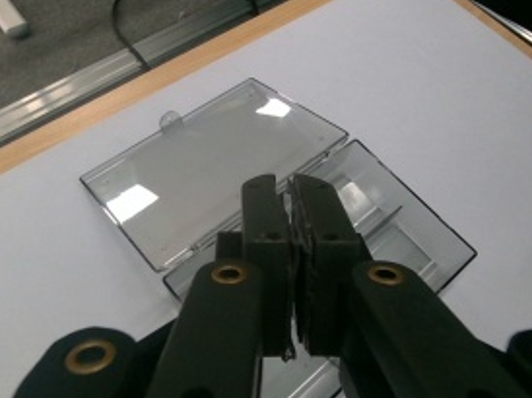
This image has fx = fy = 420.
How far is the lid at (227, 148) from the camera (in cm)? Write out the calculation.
Actual size ≈ 18.4 cm
Endpoints: (121, 227), (291, 101)
Size in the image = √((291 - 121)² + (227 - 101)²) = 212 px
Distance = focal length · actual size / size in the image = 420 · 18.4 / 212 = 36.5 cm
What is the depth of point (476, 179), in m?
0.38
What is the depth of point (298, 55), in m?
0.43
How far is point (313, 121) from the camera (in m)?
0.35
